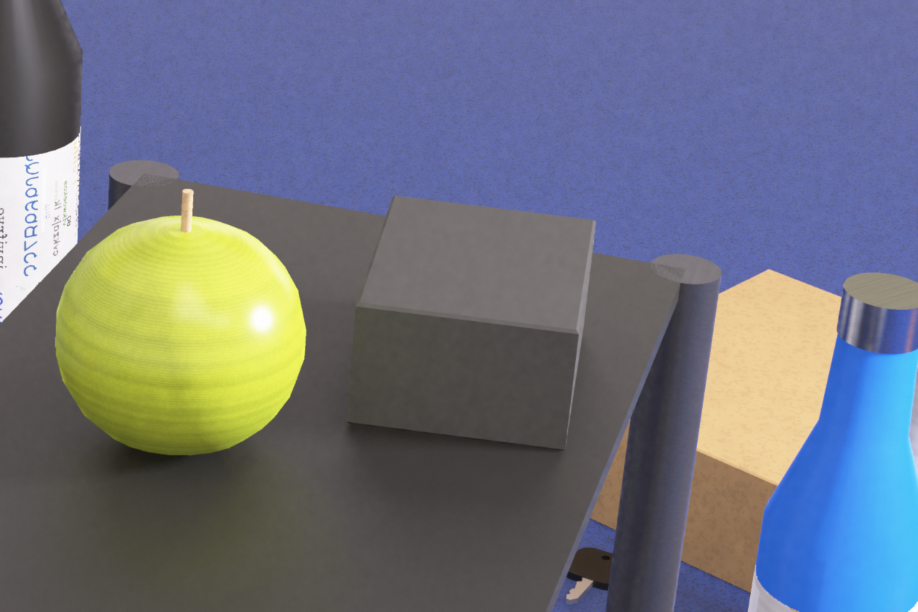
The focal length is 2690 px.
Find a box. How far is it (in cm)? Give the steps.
Location: (471, 323)
Endpoints: (356, 307), (581, 335)
Span in pixels = sqrt((581 - 356)^2 + (335 - 307)^2) = 227 px
Actual span: about 5.6 cm
Depth = focal length * actual span / span in pixels = 2690 * 5.6 / 227 = 66.4 cm
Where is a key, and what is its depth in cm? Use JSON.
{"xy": [589, 572], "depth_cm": 118.4}
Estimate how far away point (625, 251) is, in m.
1.517
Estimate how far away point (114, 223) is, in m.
0.773
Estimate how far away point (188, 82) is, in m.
1.698
